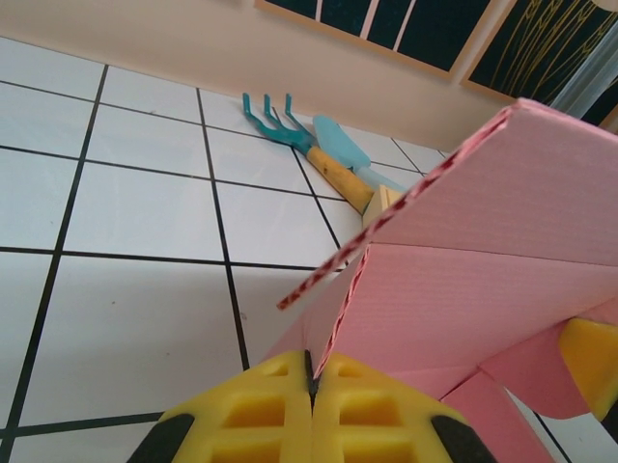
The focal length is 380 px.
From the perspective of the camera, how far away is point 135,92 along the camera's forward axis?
39.9 centimetres

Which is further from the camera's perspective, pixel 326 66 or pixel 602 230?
pixel 326 66

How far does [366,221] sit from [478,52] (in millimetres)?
412

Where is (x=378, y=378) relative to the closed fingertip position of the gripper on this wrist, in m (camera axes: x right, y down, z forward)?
(0.013, -0.005, -0.017)

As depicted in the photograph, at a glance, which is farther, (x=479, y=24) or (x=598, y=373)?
(x=479, y=24)

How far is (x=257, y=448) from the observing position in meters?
0.058

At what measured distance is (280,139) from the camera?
431mm

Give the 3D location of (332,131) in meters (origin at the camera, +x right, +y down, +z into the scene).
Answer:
(0.031, -0.125, 0.466)

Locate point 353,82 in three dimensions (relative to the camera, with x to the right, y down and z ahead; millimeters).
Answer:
(68, -222, 558)

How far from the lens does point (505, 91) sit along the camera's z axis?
25.63 inches

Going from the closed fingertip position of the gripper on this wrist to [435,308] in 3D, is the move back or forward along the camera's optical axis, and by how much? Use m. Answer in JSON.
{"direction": "forward", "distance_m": 0.030}

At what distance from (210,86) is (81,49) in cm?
14.6

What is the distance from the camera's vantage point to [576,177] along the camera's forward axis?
74 mm

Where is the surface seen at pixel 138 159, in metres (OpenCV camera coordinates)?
(-0.139, -0.061, 0.313)

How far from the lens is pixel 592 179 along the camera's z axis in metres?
0.076

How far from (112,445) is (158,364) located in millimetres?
41

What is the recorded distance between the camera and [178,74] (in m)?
0.477

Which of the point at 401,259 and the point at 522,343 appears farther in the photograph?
the point at 522,343

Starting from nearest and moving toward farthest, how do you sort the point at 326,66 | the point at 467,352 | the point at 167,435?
the point at 167,435
the point at 467,352
the point at 326,66

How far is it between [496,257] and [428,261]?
0.021m

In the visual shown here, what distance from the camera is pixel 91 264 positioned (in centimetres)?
22.0

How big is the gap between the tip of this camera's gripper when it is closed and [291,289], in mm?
171

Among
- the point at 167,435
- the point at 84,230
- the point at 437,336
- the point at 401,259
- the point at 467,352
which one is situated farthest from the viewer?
the point at 84,230

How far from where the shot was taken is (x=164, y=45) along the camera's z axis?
17.96 inches

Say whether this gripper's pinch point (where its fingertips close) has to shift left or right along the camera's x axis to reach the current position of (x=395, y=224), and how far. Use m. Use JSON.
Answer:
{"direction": "right", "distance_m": 0.017}

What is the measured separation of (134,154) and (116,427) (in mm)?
222

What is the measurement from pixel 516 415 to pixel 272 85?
47.1 centimetres
